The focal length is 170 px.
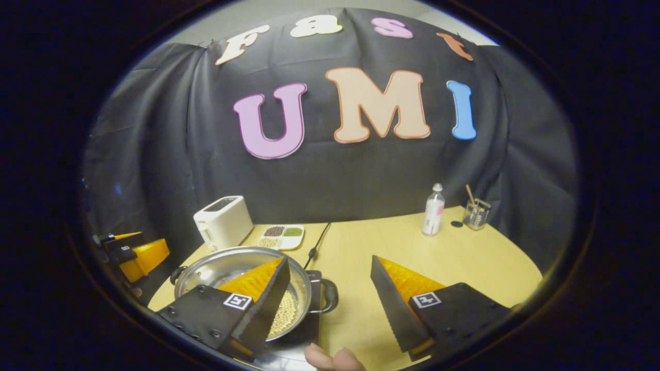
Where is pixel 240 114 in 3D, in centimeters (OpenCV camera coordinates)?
(-33.1, -31.2, 48.2)

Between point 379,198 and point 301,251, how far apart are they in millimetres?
375

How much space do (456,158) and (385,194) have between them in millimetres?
384

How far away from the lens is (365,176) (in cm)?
61.0

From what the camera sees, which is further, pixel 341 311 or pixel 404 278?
pixel 341 311

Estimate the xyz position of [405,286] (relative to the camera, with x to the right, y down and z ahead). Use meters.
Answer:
(0.049, 0.072, 0.083)

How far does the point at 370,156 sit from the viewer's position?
1.907 ft

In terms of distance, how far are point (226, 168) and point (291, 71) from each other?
49.0cm

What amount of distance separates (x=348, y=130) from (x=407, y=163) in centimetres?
26.2

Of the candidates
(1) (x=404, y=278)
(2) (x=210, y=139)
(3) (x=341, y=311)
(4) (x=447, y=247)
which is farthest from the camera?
(2) (x=210, y=139)

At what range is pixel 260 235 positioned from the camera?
0.57 meters

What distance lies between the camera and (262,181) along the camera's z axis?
2.007ft

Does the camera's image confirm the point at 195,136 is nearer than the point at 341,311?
No

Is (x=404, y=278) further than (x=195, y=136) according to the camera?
No

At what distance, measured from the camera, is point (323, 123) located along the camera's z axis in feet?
1.77

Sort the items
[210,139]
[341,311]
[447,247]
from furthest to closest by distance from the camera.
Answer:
[210,139] → [447,247] → [341,311]

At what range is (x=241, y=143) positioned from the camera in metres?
0.53

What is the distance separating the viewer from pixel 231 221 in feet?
1.59

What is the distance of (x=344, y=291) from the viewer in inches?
12.86

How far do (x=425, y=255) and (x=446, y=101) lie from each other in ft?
2.21

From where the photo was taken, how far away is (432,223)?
481mm

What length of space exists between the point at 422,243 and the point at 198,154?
887 mm

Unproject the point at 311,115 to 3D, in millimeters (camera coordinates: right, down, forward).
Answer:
(-68, -299, 530)
